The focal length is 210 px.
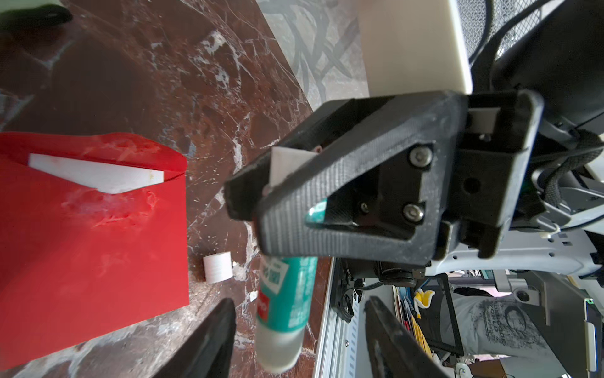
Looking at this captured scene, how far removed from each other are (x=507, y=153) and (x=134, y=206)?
0.738 ft

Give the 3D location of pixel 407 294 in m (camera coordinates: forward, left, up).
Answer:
(0.739, -0.373, -0.348)

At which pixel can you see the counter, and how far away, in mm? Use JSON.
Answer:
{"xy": [131, 82], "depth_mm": 186}

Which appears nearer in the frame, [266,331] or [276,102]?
[266,331]

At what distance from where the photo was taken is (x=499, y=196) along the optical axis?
0.082m

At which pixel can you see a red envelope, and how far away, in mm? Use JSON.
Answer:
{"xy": [82, 244], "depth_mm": 136}

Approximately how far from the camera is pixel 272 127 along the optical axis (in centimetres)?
35.2

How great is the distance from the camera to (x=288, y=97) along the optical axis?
423 millimetres

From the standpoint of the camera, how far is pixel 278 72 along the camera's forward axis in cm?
41.0

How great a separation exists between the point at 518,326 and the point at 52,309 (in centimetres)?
162.0

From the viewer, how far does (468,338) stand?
42.39 inches

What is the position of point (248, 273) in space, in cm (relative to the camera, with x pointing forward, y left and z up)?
(24.2, 6.0, -9.1)

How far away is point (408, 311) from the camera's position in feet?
2.172

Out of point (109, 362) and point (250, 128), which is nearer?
point (109, 362)

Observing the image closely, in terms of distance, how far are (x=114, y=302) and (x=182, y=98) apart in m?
0.182

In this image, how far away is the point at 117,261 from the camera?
5.85 inches

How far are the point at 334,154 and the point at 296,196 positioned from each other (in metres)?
0.018

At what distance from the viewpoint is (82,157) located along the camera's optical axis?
14.6 cm

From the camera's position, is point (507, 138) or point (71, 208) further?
point (71, 208)
